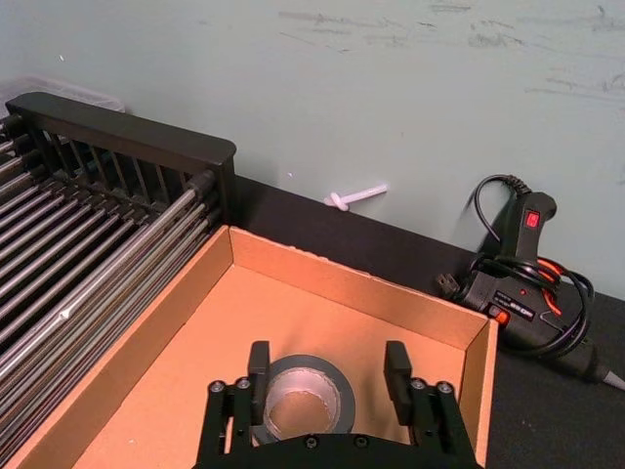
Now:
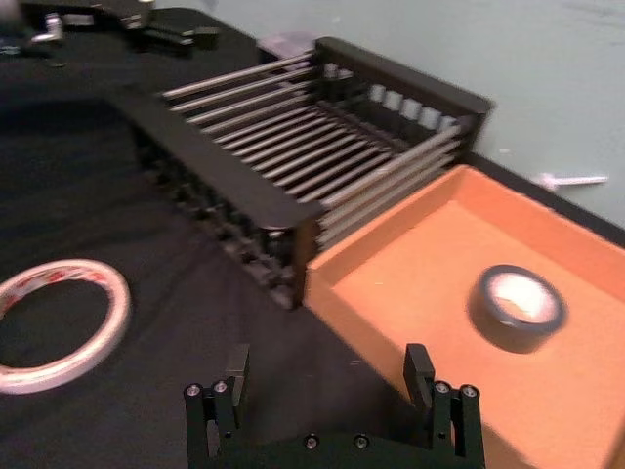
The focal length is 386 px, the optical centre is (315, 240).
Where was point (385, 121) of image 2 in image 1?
[133, 184]
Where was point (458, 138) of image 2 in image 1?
[200, 201]
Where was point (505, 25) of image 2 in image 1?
[233, 43]
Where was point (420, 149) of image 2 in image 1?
[134, 246]
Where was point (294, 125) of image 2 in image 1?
[19, 218]
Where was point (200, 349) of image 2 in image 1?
out of view
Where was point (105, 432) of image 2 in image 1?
out of view
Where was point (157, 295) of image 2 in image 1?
out of view
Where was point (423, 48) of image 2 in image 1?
[165, 79]
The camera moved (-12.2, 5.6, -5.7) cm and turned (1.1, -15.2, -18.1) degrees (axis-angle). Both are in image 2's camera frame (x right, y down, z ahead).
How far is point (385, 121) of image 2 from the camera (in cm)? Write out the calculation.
Match in image 1: (133, 184)
Lens distortion: small
Corrected for the turn = (133, 184) rotated by (-1.1, 15.2, 18.1) degrees = (268, 161)
Shift in x = 268 - 385 = -117 px
Pixels from centre = 268 - 315 = -47 px
Depth = (focal length * move right - pixels from centre * move ahead) / shift = (386 * (-12.2) - (-47) * (-5.7)) / (-117) = (-4709.2 - 267.9) / (-117) = -4977.1 / (-117) = 42.5 cm
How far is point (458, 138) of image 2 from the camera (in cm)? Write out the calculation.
Match in image 1: (200, 201)
Lens distortion: small
Corrected for the turn = (200, 201) rotated by (-1.1, 15.2, 18.1) degrees = (320, 193)
Shift in x = 320 - 458 = -138 px
Pixels from centre = 320 - 315 = 5 px
Depth = (focal length * move right - pixels from centre * move ahead) / shift = (386 * (-12.2) - 5 * (-5.7)) / (-138) = (-4709.2 - (-28.5)) / (-138) = -4680.7 / (-138) = 33.9 cm
